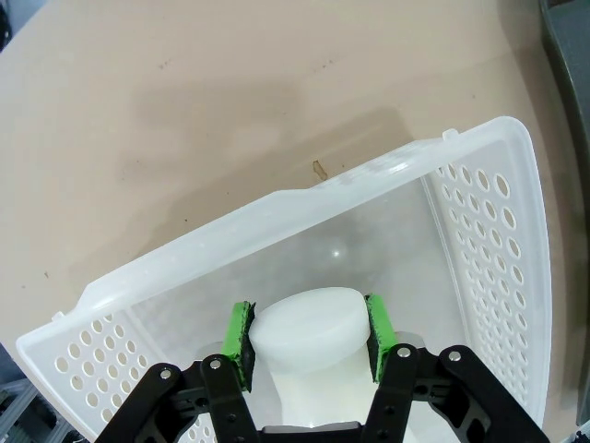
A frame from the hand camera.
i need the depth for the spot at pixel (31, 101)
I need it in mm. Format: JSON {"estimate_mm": 141}
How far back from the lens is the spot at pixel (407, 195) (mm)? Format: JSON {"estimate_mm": 154}
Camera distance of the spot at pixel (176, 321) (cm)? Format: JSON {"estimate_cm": 18.0}
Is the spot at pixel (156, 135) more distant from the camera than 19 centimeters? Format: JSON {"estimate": false}
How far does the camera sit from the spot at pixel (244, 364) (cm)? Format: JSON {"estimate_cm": 11.5}
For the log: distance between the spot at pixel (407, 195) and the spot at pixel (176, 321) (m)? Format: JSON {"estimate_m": 0.144}
